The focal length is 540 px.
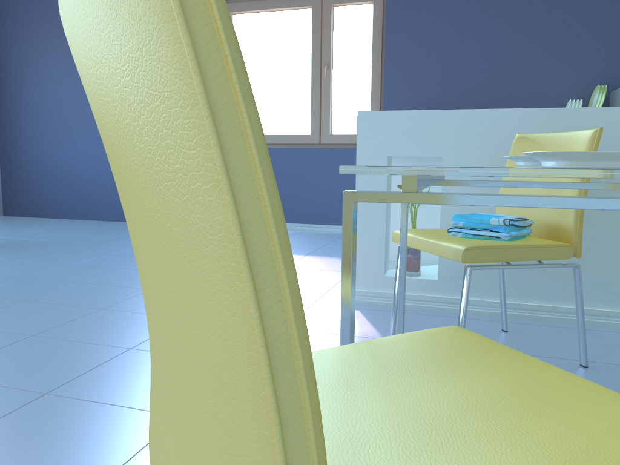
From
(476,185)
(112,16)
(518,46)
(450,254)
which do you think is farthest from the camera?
(518,46)

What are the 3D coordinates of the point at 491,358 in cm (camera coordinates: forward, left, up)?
(60, -20, -14)

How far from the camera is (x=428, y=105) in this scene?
13.8 ft

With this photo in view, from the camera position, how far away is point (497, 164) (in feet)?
6.70

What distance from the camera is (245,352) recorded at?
0.72ft

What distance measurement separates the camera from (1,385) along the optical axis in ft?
4.66

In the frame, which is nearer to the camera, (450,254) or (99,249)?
(450,254)

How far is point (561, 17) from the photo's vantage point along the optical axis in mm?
3857

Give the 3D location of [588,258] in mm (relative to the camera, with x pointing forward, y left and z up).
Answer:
(1986, -1031, -95)

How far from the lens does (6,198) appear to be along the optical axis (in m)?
5.56

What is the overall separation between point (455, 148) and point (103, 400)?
4.94 feet

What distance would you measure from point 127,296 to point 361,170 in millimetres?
1887

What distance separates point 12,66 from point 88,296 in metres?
4.08

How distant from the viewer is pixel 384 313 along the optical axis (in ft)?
7.01

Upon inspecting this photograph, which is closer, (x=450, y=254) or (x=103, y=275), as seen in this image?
(x=450, y=254)

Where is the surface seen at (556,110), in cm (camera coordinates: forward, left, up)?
(196, -90, 45)

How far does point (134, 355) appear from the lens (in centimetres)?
165

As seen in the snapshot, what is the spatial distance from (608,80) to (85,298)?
146 inches

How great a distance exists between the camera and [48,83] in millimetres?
5234

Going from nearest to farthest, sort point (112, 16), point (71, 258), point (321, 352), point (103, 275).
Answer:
point (112, 16)
point (321, 352)
point (103, 275)
point (71, 258)

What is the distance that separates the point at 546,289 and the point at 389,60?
2.73 m

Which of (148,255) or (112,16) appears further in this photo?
(148,255)

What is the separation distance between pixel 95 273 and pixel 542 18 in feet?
11.5
